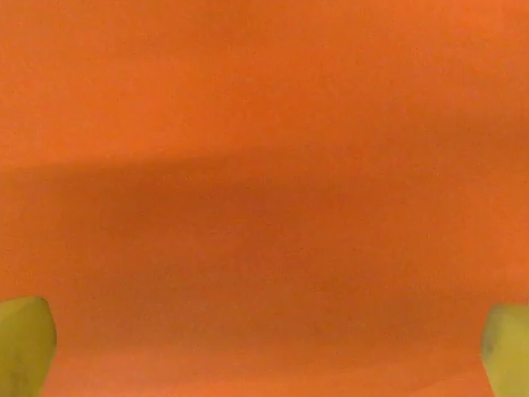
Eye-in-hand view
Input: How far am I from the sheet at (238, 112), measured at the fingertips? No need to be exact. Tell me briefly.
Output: The sheet at (238, 112) is located 6 cm from the end effector's fingertips.
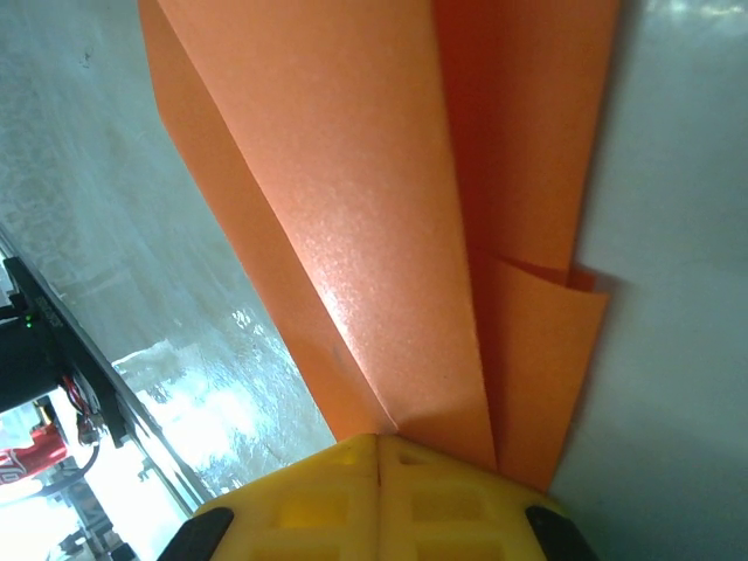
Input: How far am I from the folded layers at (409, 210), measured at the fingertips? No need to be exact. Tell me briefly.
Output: The folded layers at (409, 210) is located 5 cm from the end effector's fingertips.
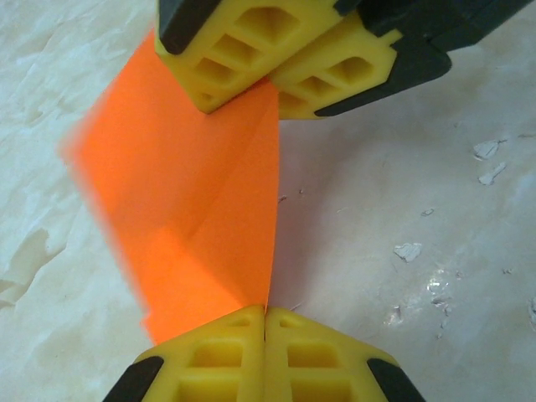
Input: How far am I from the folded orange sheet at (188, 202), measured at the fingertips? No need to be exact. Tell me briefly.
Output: The folded orange sheet at (188, 202) is located 5 cm from the end effector's fingertips.
